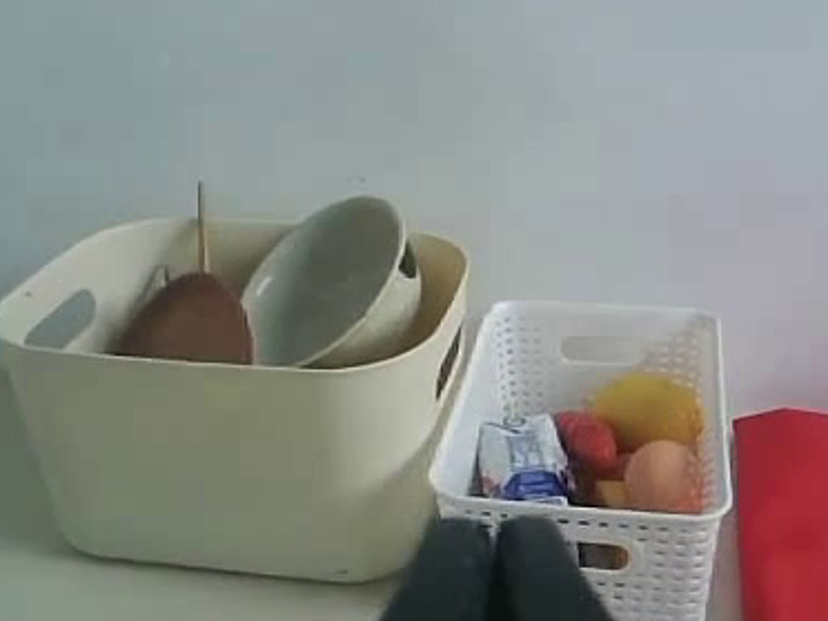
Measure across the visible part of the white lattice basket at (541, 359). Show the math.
Actual size ≈ 15.3 cm
Edge pixels: (448, 426), (730, 493)
Apparent size = sqrt((730 - 448)^2 + (493 - 426)^2) = 290 px
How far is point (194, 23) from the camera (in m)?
0.675
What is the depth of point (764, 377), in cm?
71.8
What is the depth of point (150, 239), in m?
0.699
